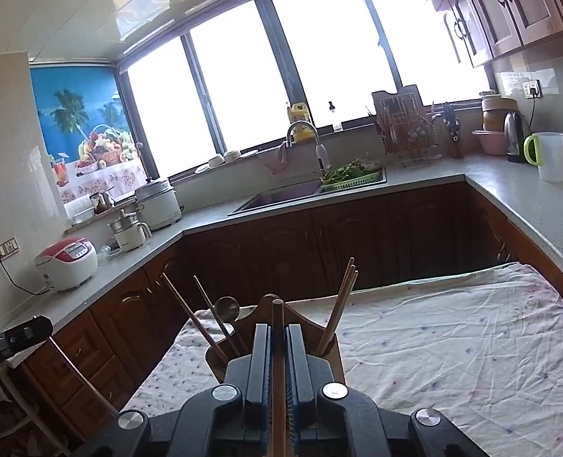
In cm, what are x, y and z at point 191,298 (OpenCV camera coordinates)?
(-48.8, 37.5, 157.7)

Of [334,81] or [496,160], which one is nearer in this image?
[496,160]

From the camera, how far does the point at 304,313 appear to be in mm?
592

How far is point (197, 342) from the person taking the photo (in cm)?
60.0

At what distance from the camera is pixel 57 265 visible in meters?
1.068

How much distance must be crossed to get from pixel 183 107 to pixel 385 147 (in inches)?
60.07

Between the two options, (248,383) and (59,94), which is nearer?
(248,383)

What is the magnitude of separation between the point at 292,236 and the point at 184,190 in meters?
1.134

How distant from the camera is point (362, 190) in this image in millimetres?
1245

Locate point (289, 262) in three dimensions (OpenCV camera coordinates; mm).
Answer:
(37, 165, 1471)

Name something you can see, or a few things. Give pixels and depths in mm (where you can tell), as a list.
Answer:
- wooden chopstick (279,434)
- wooden spoon (226,308): 372 mm

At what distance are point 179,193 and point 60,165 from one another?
0.925m

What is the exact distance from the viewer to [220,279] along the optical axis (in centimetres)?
163.3

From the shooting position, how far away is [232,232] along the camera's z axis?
1.501 metres

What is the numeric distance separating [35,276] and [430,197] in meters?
1.917

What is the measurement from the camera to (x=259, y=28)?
1792 millimetres

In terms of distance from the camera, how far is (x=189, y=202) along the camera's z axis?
2.191 m

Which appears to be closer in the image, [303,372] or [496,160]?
[303,372]
